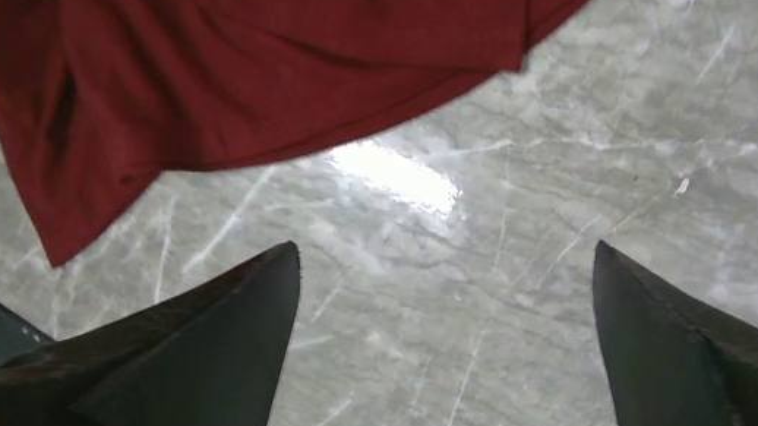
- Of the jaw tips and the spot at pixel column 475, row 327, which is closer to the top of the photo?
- the jaw tips
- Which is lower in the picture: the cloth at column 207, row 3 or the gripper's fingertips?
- the gripper's fingertips
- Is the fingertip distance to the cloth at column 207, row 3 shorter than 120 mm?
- no
